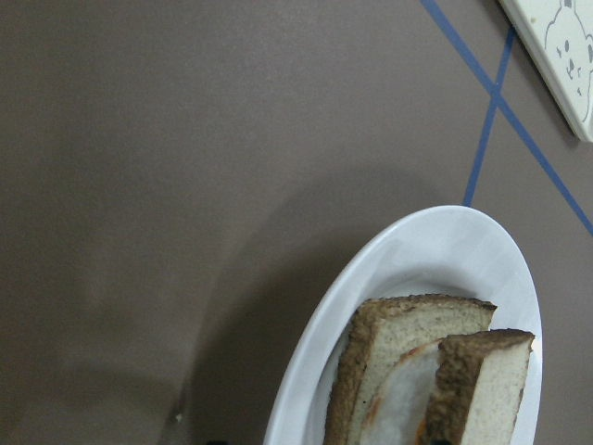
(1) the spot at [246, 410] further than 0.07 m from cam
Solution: Yes
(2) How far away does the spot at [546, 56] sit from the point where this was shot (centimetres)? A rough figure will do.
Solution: 31 cm
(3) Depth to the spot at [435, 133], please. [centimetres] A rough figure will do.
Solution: 25 cm
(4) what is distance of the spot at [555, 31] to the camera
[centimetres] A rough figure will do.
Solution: 32 cm
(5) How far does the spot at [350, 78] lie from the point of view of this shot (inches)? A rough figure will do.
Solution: 8 in
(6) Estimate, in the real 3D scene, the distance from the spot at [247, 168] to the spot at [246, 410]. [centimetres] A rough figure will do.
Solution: 10 cm
